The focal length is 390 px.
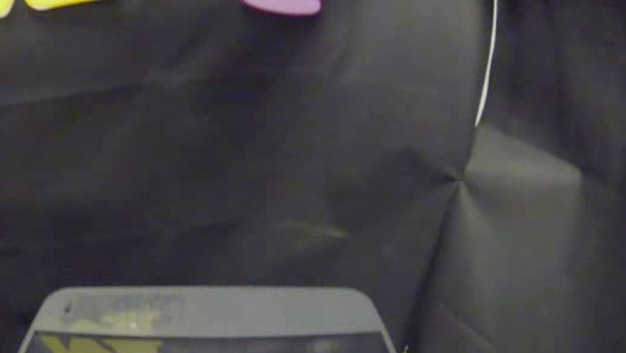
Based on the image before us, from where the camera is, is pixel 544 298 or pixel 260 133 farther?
pixel 260 133

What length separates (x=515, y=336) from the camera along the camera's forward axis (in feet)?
1.647

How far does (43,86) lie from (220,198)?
0.406 m

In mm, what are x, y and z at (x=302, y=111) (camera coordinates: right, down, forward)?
(-14, -135, 697)

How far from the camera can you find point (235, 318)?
0.322 m

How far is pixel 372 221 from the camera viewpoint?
0.763 m

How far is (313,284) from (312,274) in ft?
0.097

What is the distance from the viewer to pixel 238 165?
0.708 meters

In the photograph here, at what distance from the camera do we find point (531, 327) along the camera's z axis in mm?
479

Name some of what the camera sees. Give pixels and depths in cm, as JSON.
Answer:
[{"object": "washing machine", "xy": [208, 321], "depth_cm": 31.5}, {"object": "black cloth wall", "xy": [208, 153], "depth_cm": 67.7}]

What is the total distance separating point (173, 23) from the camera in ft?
1.760

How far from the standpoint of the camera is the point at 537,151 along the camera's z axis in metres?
0.508

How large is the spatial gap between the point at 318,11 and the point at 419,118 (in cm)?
26.7

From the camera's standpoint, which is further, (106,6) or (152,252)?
(152,252)

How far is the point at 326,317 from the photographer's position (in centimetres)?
33.5

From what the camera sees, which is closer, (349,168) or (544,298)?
(544,298)

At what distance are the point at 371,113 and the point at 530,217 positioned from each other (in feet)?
1.100

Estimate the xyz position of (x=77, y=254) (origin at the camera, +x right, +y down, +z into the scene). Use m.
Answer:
(-0.485, 0.173, 0.682)
